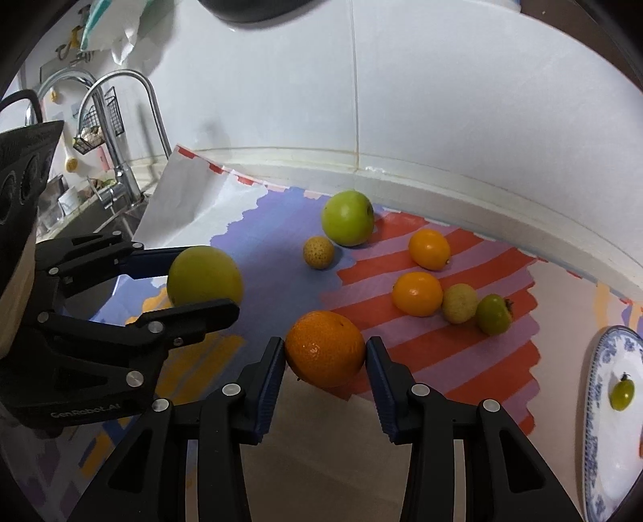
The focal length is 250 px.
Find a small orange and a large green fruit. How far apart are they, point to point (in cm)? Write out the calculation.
Small orange: at (429, 249), depth ≈ 18.2 cm
Large green fruit: at (347, 214), depth ≈ 19.5 cm
Gap across the image ≈ 7.0 cm
Depth gap = 19.5 − 18.2 = 1.3 cm
Straight-line distance = √(gap across the image² + depth gap²) = √(7.0² + 1.3²) = 7.1 cm
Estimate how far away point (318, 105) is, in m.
0.216
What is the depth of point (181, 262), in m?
0.116
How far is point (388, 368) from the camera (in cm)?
8.6
